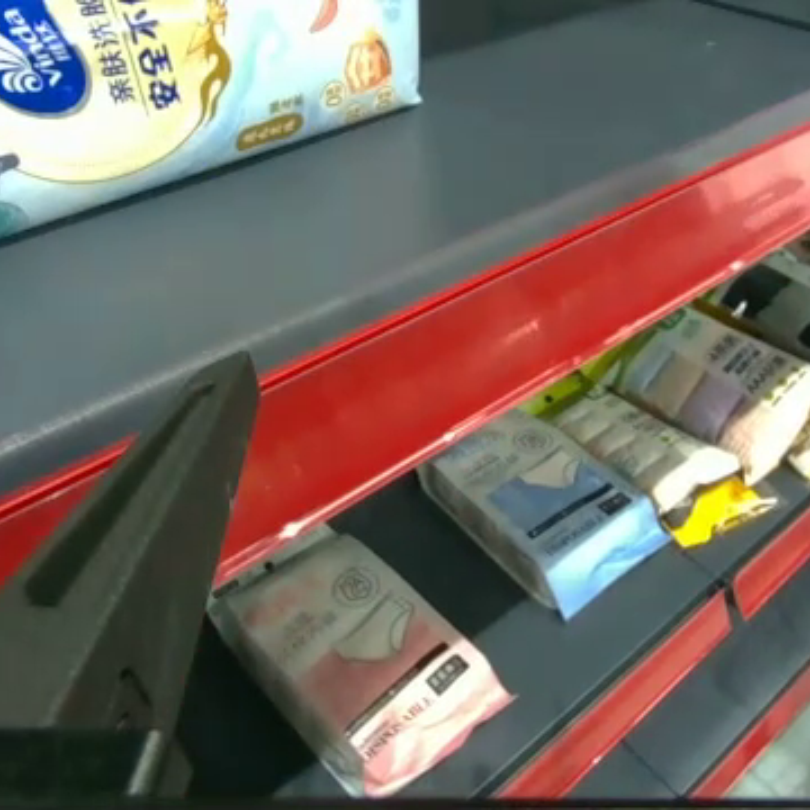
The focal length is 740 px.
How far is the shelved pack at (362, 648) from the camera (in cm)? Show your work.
True size ≈ 12.1 cm
Edges: (285, 712), (422, 599)
Size in pixels = √((422 - 285)² + (712 - 599)²) = 178 px
Depth = focal length · true size / size in pixels = 740 · 12.1 / 178 = 50.3 cm
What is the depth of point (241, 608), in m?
0.56
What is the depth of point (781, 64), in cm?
31.9
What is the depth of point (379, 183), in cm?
23.7
